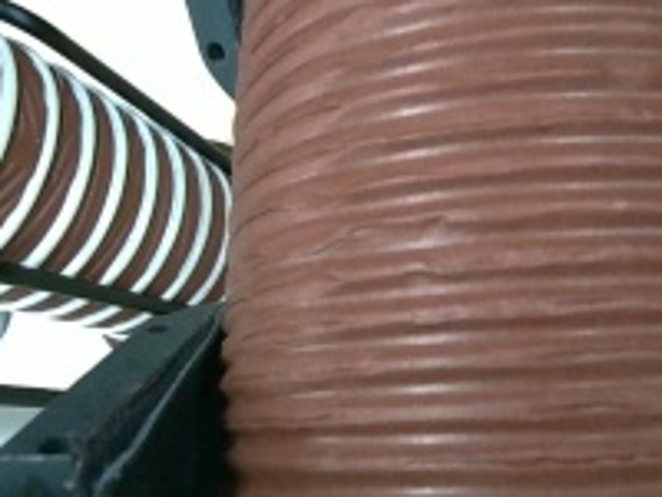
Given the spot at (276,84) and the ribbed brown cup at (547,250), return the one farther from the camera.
spot at (276,84)
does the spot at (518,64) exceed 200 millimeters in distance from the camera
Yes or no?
no
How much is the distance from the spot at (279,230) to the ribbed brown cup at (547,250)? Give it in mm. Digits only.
28
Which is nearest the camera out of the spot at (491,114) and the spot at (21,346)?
spot at (491,114)
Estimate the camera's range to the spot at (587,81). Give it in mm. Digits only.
64
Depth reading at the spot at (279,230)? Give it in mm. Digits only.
73
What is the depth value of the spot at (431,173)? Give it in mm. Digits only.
62
